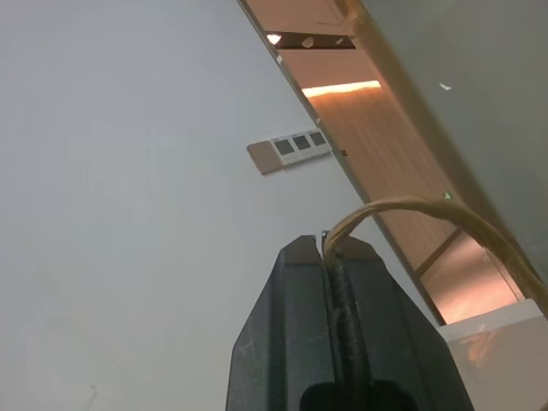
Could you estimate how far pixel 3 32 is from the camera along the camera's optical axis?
2.827 ft

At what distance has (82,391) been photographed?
644mm

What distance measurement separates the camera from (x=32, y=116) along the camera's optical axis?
32.47 inches

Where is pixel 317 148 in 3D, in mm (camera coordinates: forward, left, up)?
(1277, -126, 165)

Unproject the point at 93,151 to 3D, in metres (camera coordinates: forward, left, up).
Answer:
(0.856, 0.350, 0.104)

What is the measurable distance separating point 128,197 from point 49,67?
307mm

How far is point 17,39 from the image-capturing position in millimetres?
870

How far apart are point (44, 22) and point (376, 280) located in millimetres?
1052

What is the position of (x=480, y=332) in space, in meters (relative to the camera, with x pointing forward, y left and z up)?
(0.717, -0.348, -0.214)

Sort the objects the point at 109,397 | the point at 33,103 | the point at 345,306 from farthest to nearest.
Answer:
the point at 33,103
the point at 109,397
the point at 345,306

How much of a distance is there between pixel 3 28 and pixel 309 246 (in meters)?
1.007

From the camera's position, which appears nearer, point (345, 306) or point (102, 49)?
point (345, 306)

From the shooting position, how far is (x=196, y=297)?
0.834m

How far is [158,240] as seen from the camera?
0.848 meters

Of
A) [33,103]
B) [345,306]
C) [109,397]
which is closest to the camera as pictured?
[345,306]

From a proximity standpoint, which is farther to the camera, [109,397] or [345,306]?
[109,397]

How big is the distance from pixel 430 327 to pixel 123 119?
941 mm

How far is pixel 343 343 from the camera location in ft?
0.216

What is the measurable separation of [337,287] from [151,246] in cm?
79.9

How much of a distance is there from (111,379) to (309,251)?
702 mm

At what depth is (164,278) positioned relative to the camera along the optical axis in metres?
0.817

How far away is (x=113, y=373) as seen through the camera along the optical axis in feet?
2.242

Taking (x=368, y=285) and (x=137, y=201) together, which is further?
(x=137, y=201)
